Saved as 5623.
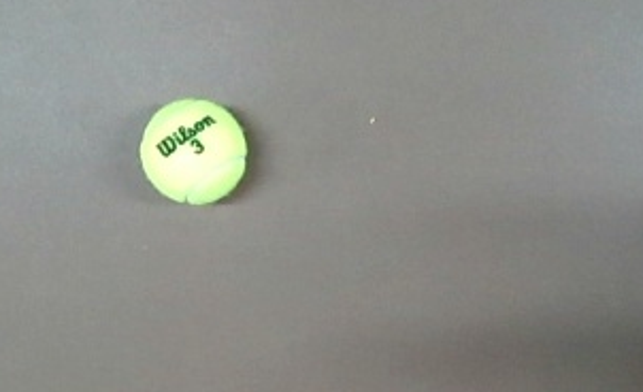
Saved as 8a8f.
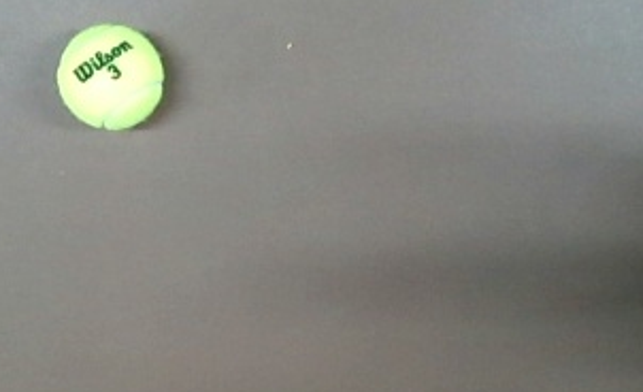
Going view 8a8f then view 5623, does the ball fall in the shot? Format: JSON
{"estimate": "yes"}
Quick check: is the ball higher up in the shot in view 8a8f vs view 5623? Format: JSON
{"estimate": "yes"}
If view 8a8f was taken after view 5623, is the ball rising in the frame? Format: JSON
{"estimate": "yes"}
